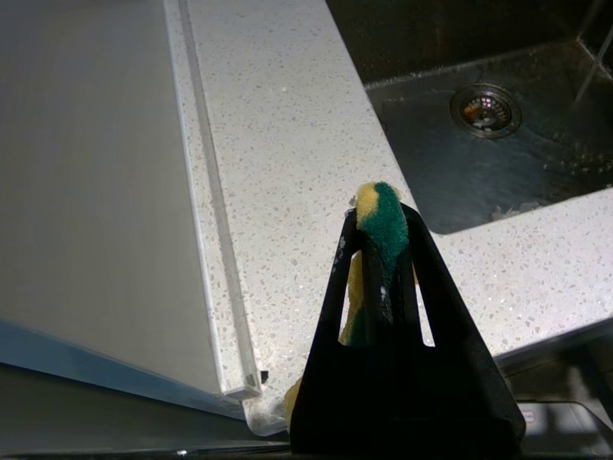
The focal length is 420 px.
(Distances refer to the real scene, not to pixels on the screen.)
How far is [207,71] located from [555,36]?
2.084 ft

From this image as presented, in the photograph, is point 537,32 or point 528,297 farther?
point 537,32

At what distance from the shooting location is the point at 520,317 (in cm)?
28.9

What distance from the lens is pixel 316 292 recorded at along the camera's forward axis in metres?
0.315

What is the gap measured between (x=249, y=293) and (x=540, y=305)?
0.219 m

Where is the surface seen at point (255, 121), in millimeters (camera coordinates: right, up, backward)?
(-48, 105, -409)

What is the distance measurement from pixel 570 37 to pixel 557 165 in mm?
283

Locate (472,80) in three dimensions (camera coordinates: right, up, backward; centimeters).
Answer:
(29.1, 26.1, -70.5)

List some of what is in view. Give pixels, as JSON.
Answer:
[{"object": "sponge", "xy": [384, 217]}]

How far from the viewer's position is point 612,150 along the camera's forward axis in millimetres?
620

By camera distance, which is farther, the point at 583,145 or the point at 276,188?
the point at 583,145

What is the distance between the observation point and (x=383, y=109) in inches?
27.05

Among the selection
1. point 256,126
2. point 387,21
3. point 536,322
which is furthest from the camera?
point 387,21

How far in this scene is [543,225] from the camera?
320 mm

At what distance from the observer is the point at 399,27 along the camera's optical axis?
2.071ft

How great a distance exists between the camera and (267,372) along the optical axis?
293mm

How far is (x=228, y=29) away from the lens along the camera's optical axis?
0.477 m

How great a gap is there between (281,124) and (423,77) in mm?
415
